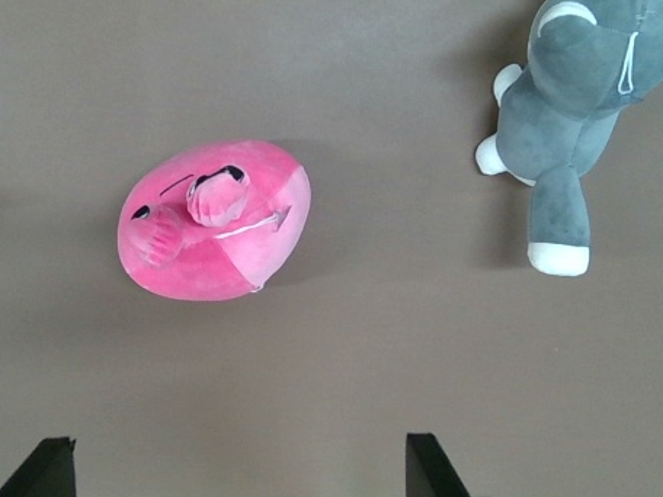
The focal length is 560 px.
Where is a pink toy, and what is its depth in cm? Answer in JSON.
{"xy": [211, 223], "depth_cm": 42.1}
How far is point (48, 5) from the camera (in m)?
0.561
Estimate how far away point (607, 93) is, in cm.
45.1
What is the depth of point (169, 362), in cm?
65.1
